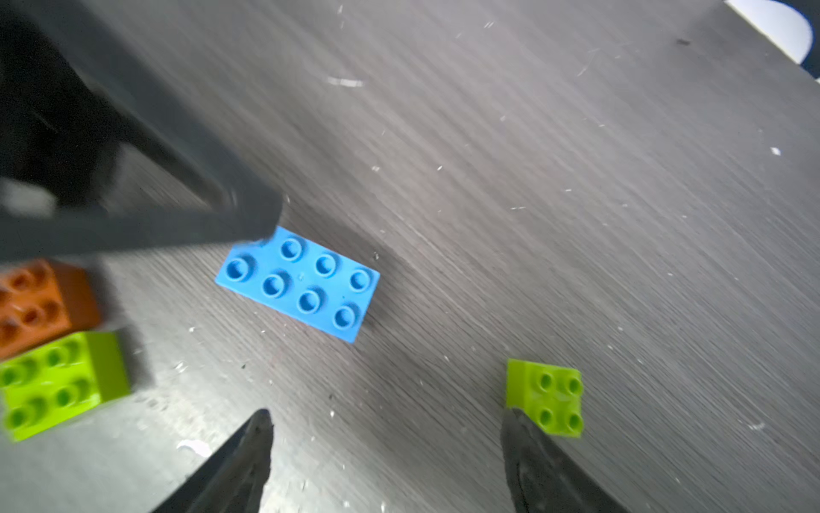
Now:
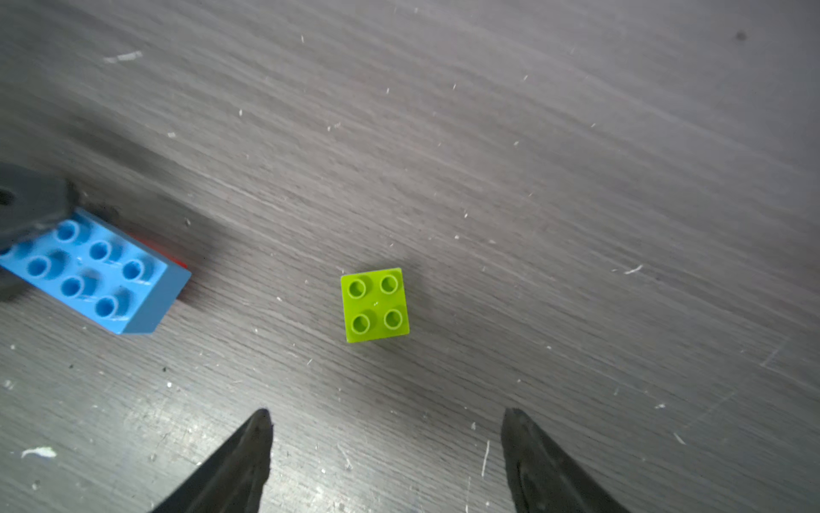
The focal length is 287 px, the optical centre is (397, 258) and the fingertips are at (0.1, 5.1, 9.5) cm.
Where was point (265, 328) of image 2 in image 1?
[429, 383]
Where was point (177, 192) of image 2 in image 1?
[371, 224]
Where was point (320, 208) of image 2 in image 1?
[495, 281]
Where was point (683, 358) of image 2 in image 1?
out of view
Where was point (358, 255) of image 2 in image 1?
[524, 339]
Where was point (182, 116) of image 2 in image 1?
[388, 155]
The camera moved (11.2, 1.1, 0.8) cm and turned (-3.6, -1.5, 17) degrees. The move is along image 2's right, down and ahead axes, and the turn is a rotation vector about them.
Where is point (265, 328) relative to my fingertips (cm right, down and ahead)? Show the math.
In image 1: (429, 383)
Lens distortion: small
Corrected for the turn = (429, 383) rotated by (3.6, 1.5, -17) degrees = (468, 347)
Disparity in x = 468 - 265 = 203 px
Pixels from centre = 468 - 397 = 71 px
Depth = (focal length * move right - pixels from centre * move ahead) / disparity = (287 * 11.2 - 71 * 0.8) / 203 = (3214.4 - 56.8) / 203 = 3157.6 / 203 = 15.6 cm
Right of the camera ~ -7.1 cm
Down from the camera ~ 3.5 cm
Offset = (right, down, depth) - fingertips = (-7.1, 3.5, 15.6) - (0.1, 5.1, 9.5) = (-7.2, -1.6, 6.1) cm
Is that point where the fingertips would close? no
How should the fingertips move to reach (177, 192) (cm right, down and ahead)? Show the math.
In image 1: (371, 224)
Lens distortion: small
Corrected for the turn = (371, 224) rotated by (3.6, 1.5, -17) degrees = (367, 214)
Disparity in x = 367 - 177 = 190 px
Pixels from centre = 367 - 397 = -30 px
Depth = (focal length * move right - pixels from centre * move ahead) / disparity = (287 * 11.2 - (-30) * 0.8) / 190 = (3214.4 - (-24)) / 190 = 3238.4 / 190 = 17.0 cm
Right of the camera ~ -13.1 cm
Down from the camera ~ -3.7 cm
Offset = (right, down, depth) - fingertips = (-13.1, -3.7, 17.0) - (0.1, 5.1, 9.5) = (-13.2, -8.8, 7.5) cm
Is that point where the fingertips would close? no
